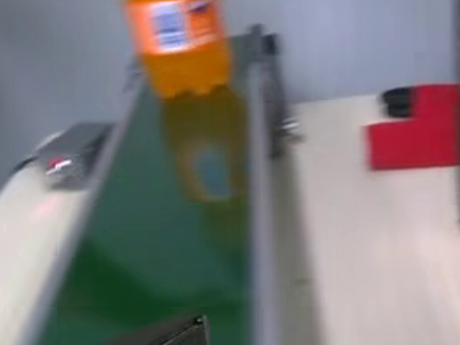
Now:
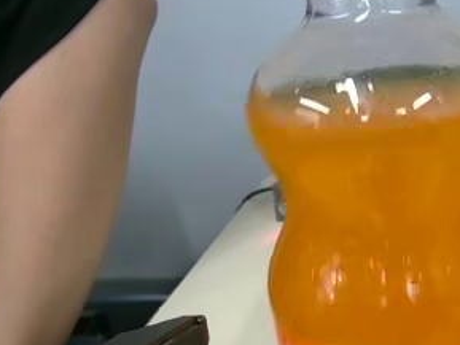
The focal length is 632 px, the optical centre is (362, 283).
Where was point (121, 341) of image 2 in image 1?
on the gripper
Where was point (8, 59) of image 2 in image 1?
out of view
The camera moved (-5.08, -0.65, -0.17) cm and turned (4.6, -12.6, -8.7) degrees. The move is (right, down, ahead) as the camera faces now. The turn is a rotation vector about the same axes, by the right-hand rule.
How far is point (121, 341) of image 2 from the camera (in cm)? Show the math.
Same point in image 1: it moves with the camera, so can't triangulate
Depth: about 8.6 cm
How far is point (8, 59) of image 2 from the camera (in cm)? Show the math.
Same point in image 1: out of view, so can't triangulate
Depth: about 38.2 cm
